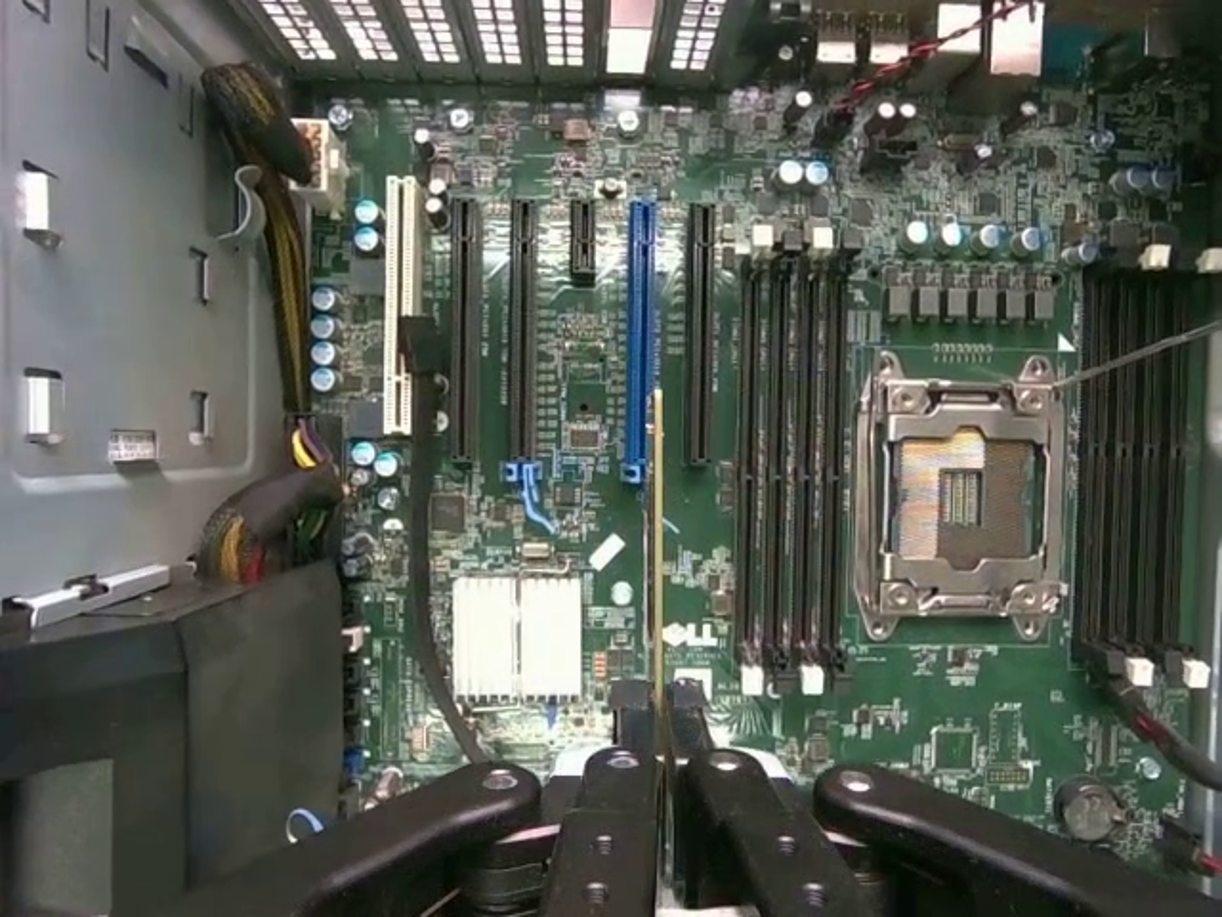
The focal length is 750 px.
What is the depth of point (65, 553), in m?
0.149
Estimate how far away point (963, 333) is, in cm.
26.7
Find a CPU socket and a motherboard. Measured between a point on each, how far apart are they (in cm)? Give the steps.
CPU socket: pixel (961, 459), depth: about 26.6 cm
Motherboard: pixel (783, 453), depth: about 26.4 cm
Difference across the image: about 6.4 cm
Depth difference = 26.6 - 26.4 = 0.2 cm
Total distance = sqrt(difference across the image^2 + depth difference^2) = sqrt(6.4^2 + 0.2^2) = 6.4 cm
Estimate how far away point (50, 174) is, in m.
0.144
